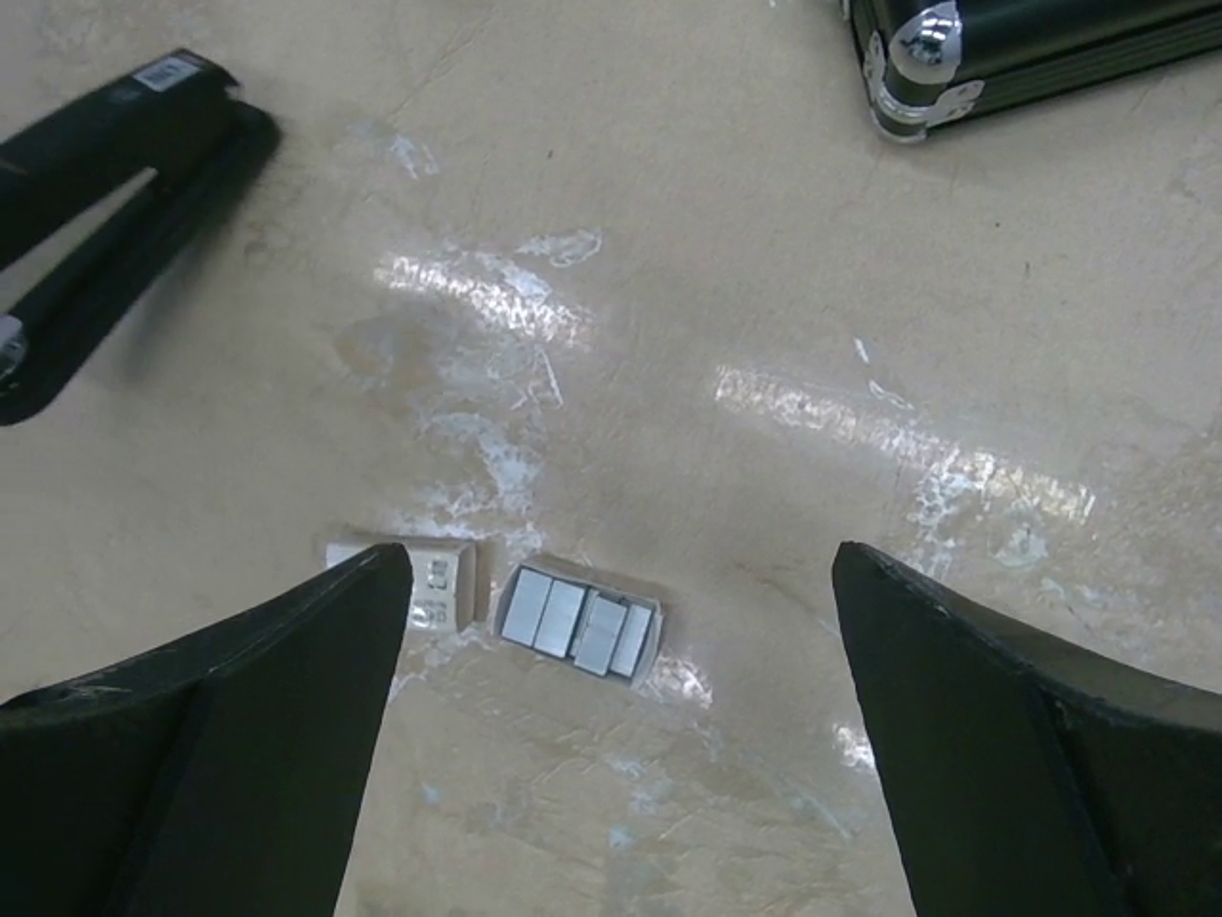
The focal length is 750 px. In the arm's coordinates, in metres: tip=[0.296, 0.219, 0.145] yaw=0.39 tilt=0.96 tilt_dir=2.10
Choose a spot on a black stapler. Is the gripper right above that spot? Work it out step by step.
Black stapler: at (172, 119)
Spot straight below the gripper: (688, 544)
Error right in the picture: about -0.175 m
Error up in the picture: about 0.148 m
Picture right, in the arm's axes = (cos(yaw), sin(yaw)) = (cos(0.39), sin(0.39)) = (0.925, 0.380)
Picture up, in the arm's axes = (-sin(yaw), cos(yaw)) = (-0.380, 0.925)
Move = error right * picture right + error up * picture up = -0.175 * (0.925, 0.380) + 0.148 * (-0.380, 0.925) = (-0.218, 0.070) m
Goal = tip + move = (0.296, 0.219) + (-0.218, 0.070) = (0.078, 0.289) m
Length of the move = sqrt((-0.218)^2 + 0.070^2) = 0.229 m
Lined up (within 0.02 m)? 0.229 >= 0.02, so no
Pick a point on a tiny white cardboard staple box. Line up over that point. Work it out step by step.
Tiny white cardboard staple box: at (600, 583)
Spot straight below the gripper: (688, 544)
Error right in the picture: about -0.033 m
Error up in the picture: about -0.015 m
Picture right, in the arm's axes = (cos(yaw), sin(yaw)) = (cos(0.39), sin(0.39)) = (0.925, 0.380)
Picture up, in the arm's axes = (-sin(yaw), cos(yaw)) = (-0.380, 0.925)
Move = error right * picture right + error up * picture up = -0.033 * (0.925, 0.380) + (-0.015) * (-0.380, 0.925) = (-0.025, -0.026) m
Goal = tip + move = (0.296, 0.219) + (-0.025, -0.026) = (0.271, 0.193) m
Length of the move = sqrt((-0.025)^2 + (-0.026)^2) = 0.036 m
Lined up before the move (within 0.02 m)? 0.036 >= 0.02, so no
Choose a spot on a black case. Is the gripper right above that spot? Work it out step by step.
Black case: at (969, 58)
Spot straight below the gripper: (688, 544)
Error right in the picture: about 0.087 m
Error up in the picture: about 0.139 m
Picture right, in the arm's axes = (cos(yaw), sin(yaw)) = (cos(0.39), sin(0.39)) = (0.925, 0.380)
Picture up, in the arm's axes = (-sin(yaw), cos(yaw)) = (-0.380, 0.925)
Move = error right * picture right + error up * picture up = 0.087 * (0.925, 0.380) + 0.139 * (-0.380, 0.925) = (0.028, 0.162) m
Goal = tip + move = (0.296, 0.219) + (0.028, 0.162) = (0.324, 0.381) m
Length of the move = sqrt(0.028^2 + 0.162^2) = 0.164 m
Lined up (within 0.02 m)? 0.164 >= 0.02, so no
